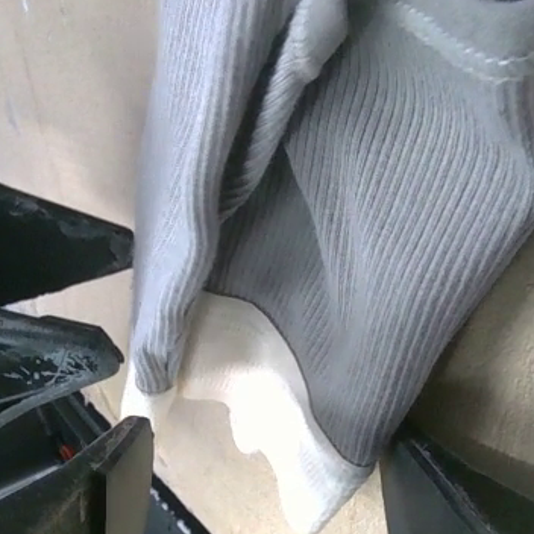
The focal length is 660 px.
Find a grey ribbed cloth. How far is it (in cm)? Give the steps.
Pixel: (380, 116)
Edges: (161, 34), (501, 268)
Span in pixels = √((501 − 161)² + (268 − 34)²) = 413 px
True span ≈ 6.7 cm
Distance from the camera = focal length × true span / span in pixels = 660 × 6.7 / 413 = 10.7 cm
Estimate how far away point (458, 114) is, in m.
0.092
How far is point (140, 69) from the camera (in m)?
0.189
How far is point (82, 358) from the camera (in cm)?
16.0
